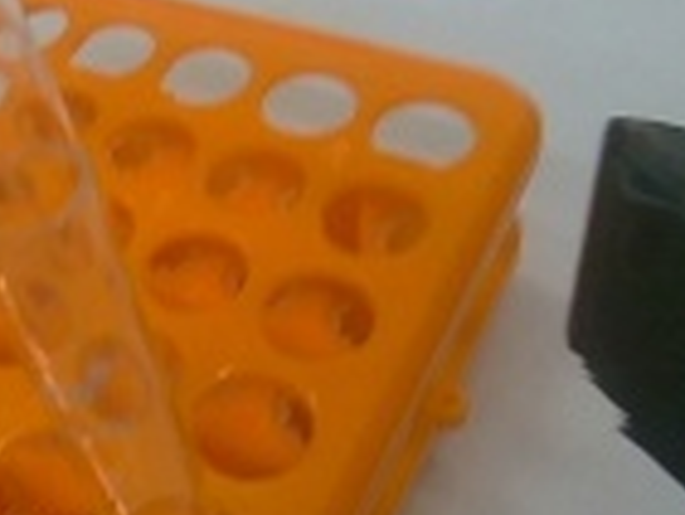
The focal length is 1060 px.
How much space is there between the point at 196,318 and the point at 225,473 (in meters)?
0.03

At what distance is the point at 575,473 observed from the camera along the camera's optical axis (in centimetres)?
21.2

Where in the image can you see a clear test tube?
(41, 245)

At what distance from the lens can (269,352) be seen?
168 millimetres

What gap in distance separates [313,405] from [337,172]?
0.159 ft

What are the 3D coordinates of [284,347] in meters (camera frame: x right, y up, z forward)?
(-0.010, -0.014, 0.173)

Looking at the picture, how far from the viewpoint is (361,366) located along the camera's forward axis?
166mm

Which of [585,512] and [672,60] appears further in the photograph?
[672,60]

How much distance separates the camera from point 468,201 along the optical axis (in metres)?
0.19

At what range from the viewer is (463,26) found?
292mm

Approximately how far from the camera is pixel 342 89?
0.21m

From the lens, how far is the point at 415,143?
211mm

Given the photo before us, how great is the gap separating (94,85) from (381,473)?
0.316ft

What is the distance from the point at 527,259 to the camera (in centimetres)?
24.3

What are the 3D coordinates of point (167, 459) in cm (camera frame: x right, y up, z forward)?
(-2.5, -2.9, 15.1)

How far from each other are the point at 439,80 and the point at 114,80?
0.06 metres

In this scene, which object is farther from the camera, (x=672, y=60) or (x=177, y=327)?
(x=672, y=60)
